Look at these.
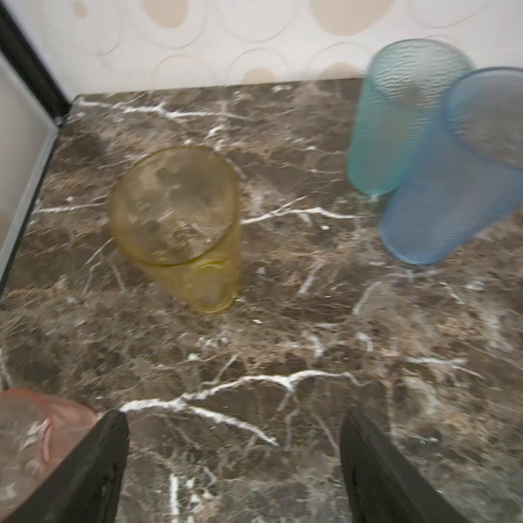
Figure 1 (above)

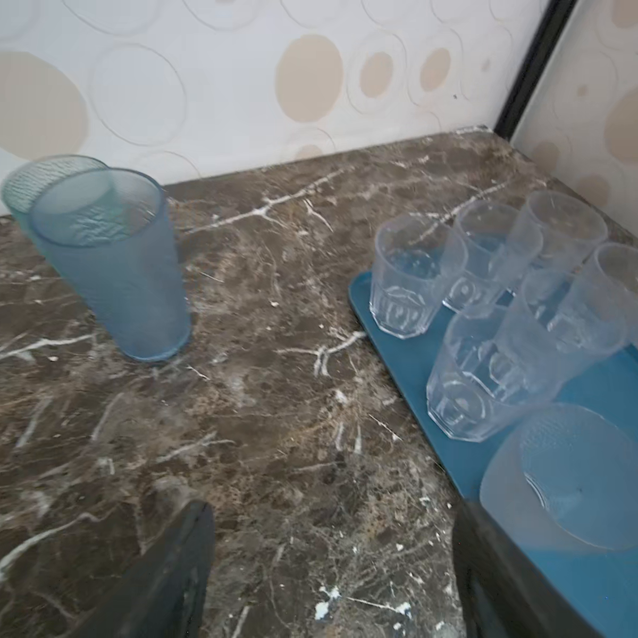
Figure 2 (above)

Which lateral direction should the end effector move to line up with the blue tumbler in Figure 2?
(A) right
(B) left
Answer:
(B)
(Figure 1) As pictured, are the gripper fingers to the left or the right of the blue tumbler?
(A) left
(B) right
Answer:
(A)
